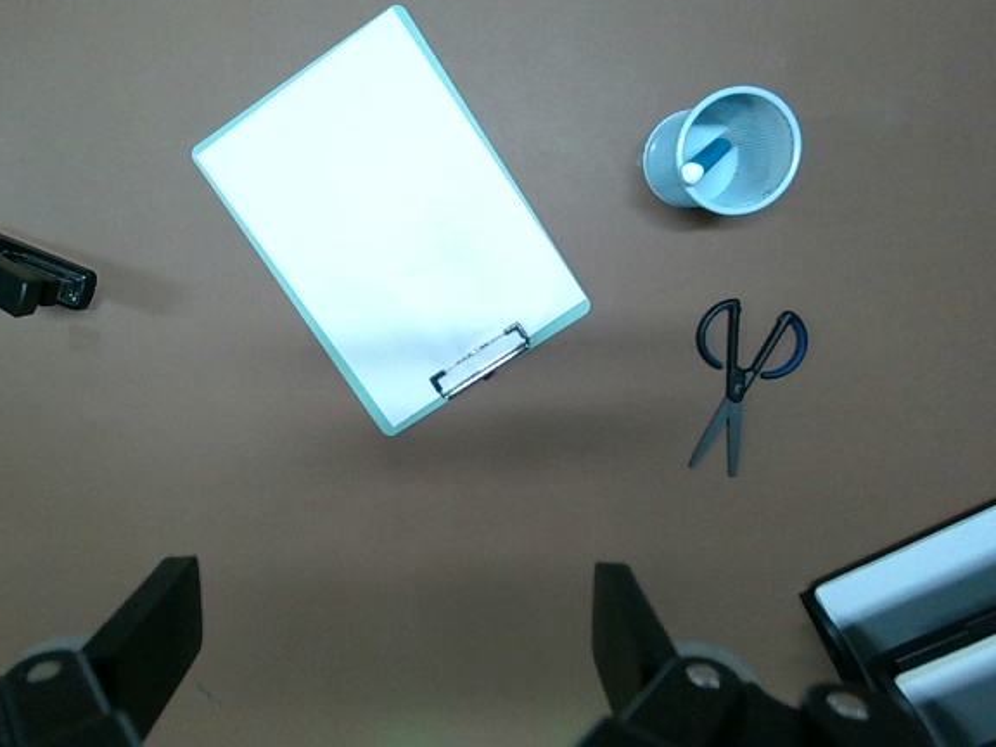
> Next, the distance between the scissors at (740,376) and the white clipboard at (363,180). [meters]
0.38 meters.
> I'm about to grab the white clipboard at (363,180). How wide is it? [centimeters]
22 centimeters.
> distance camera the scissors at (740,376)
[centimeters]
60 centimeters.
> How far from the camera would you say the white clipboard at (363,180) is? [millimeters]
581 millimeters.
